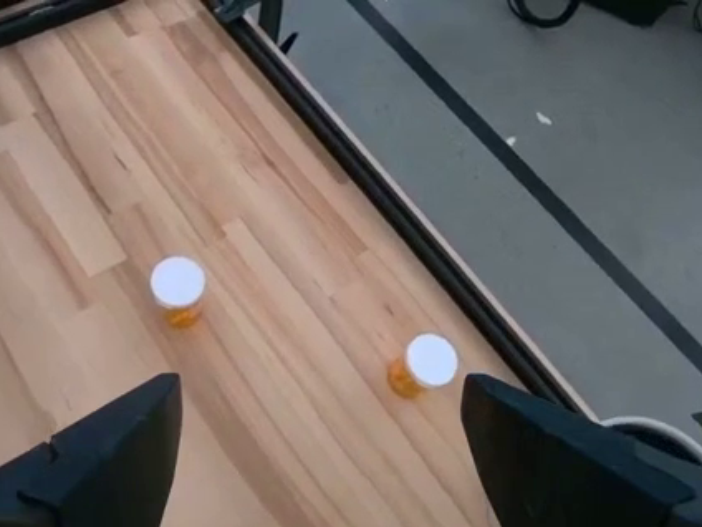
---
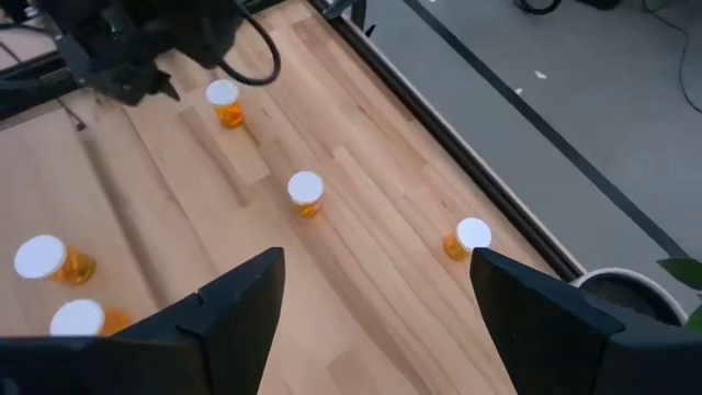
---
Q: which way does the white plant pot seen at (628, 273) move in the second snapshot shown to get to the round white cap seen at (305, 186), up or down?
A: up
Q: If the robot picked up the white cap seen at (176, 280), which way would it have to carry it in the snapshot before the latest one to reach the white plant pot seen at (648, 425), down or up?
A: down
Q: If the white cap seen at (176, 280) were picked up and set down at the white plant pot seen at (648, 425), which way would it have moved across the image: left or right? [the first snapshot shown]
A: right
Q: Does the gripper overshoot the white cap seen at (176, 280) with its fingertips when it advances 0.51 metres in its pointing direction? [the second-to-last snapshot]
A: yes
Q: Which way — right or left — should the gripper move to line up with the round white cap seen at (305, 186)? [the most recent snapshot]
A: left
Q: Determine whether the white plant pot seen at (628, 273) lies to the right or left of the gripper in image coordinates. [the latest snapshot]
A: right
